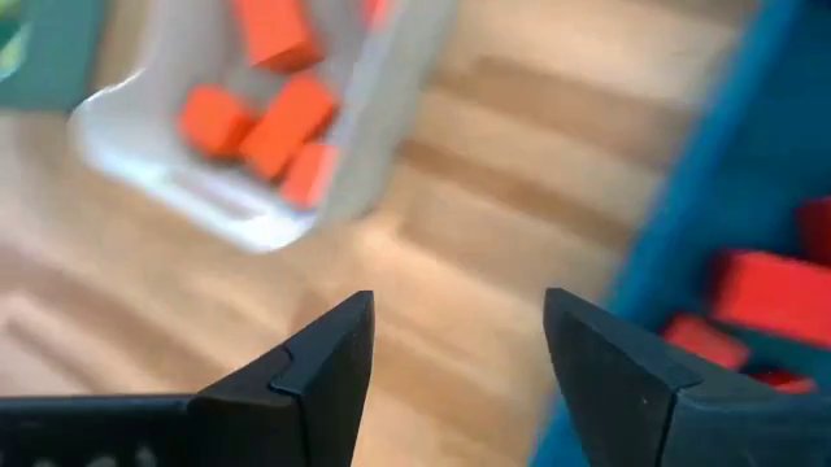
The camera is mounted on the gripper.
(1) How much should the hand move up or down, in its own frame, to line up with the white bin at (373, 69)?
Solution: 59 mm up
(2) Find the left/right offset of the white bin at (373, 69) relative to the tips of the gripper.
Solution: 31 mm left
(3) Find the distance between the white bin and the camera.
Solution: 167 mm
